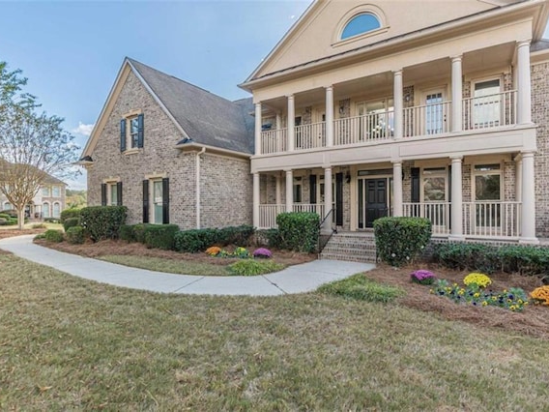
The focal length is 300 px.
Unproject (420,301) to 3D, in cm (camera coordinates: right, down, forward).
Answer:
(251, 163, 504)

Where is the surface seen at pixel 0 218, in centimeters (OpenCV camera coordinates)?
(-2553, 112, 2863)

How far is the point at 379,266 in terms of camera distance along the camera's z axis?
27.0 ft

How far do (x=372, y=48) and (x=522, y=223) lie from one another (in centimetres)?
679

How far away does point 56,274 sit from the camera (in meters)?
7.44

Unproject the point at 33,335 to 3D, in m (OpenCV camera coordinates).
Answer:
(-3.09, 1.66, 3.93)

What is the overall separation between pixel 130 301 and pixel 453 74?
10032mm

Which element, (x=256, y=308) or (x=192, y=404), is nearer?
(x=192, y=404)

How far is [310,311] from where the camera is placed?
4700mm

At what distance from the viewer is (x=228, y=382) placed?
284 cm

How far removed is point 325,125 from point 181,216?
21.7 ft

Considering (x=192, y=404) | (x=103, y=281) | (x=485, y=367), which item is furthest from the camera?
(x=103, y=281)

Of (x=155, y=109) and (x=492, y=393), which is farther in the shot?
(x=155, y=109)

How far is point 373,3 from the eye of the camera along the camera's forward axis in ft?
33.2

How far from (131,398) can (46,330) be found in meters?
2.29

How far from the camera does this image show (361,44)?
34.0ft

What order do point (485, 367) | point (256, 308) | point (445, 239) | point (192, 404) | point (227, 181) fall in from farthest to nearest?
point (227, 181) → point (445, 239) → point (256, 308) → point (485, 367) → point (192, 404)

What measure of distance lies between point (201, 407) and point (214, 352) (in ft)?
2.99

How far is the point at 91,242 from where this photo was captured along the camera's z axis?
43.1ft

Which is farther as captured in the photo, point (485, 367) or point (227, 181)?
point (227, 181)

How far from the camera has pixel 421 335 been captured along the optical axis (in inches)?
151

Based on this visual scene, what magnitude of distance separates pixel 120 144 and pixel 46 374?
42.8 ft

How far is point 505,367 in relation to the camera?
3062 mm
